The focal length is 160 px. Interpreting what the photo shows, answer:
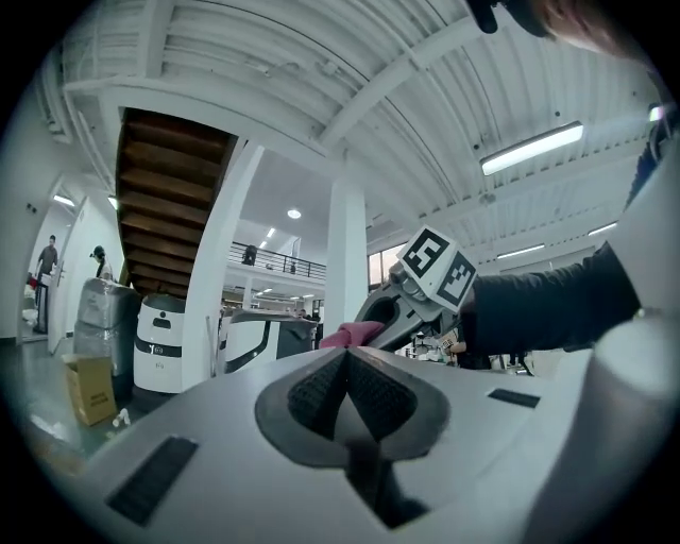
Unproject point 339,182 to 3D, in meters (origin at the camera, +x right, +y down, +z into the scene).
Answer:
(-0.033, -0.823, 1.440)

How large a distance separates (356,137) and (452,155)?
1.05 metres

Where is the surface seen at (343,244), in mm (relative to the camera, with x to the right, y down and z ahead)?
(6, -167, 1167)

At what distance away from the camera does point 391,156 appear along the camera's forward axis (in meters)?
1.48

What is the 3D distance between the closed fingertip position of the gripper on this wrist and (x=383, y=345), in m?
0.10

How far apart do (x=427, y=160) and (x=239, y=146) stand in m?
2.02

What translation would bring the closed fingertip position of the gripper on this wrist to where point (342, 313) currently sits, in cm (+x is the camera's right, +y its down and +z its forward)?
(-0.9, 25.0, 91.6)

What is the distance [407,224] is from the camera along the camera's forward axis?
232.6cm

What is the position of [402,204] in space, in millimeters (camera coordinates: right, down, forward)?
(823, -879, 2079)

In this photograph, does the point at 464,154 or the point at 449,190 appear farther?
the point at 449,190

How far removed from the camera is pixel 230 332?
3.405ft

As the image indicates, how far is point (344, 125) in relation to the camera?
3.405 ft

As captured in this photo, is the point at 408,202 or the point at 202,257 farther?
the point at 408,202

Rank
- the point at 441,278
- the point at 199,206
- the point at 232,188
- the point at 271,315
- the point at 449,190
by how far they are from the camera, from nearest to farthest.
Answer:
the point at 441,278 → the point at 232,188 → the point at 271,315 → the point at 199,206 → the point at 449,190

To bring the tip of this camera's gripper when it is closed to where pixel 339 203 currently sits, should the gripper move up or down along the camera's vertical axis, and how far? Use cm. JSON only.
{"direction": "up", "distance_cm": 61.5}

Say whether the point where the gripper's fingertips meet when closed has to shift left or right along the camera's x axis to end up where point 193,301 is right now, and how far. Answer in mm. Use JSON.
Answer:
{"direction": "left", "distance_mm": 806}

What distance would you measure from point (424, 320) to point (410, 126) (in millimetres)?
1738

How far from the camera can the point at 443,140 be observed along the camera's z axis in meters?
1.19

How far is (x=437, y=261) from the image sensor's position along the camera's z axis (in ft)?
0.51

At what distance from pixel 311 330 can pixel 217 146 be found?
1.91 metres

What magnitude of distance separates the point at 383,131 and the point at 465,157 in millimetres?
985

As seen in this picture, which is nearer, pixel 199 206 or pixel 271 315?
pixel 271 315

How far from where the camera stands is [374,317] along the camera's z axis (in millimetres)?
246

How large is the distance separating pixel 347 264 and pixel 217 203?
971 mm

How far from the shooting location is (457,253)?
0.15 m

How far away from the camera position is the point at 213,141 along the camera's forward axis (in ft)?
3.29

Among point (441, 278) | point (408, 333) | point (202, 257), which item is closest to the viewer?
point (441, 278)
